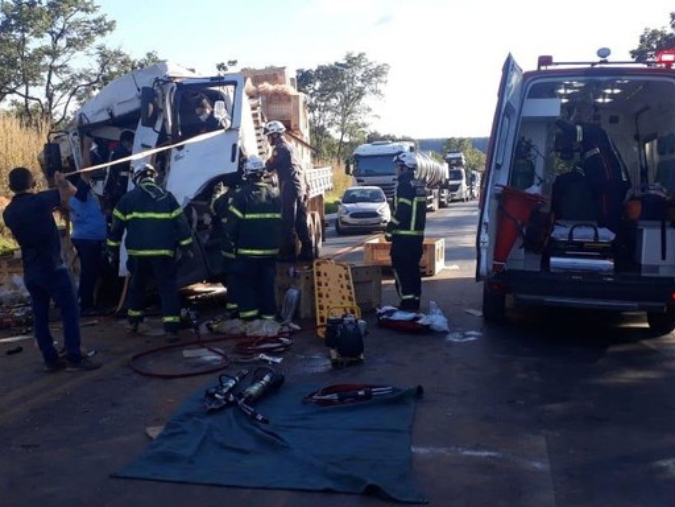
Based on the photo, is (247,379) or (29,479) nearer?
(29,479)

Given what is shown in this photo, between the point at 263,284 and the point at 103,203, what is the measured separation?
2.68 meters

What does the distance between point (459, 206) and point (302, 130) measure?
2779 centimetres

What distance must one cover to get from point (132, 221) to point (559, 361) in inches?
172

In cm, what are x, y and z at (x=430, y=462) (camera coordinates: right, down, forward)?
(56, 125, 488)

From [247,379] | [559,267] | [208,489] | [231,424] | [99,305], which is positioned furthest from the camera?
[99,305]

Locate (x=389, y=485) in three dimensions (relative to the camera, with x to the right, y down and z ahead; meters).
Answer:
(0.29, 1.27, 4.47)

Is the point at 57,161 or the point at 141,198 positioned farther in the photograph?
the point at 57,161

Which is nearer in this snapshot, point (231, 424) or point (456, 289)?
point (231, 424)

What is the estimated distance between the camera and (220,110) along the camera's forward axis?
10.3m

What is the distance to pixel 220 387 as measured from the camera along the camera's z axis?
19.9ft

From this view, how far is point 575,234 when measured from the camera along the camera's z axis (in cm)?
840

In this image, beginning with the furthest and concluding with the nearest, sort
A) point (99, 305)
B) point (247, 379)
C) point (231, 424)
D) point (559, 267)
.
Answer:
1. point (99, 305)
2. point (559, 267)
3. point (247, 379)
4. point (231, 424)

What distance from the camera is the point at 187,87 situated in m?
9.99

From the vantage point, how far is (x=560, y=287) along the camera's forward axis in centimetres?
775

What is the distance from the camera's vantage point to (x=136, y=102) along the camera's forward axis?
34.8ft

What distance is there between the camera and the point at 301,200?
11.4 m

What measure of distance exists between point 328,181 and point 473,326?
378 inches

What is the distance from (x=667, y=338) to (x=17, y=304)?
7.86 metres

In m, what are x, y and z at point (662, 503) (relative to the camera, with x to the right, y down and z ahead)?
(1.70, 1.30, 4.24)

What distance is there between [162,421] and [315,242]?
8.87 m

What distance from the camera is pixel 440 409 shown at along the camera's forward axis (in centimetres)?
593

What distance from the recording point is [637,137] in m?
10.3
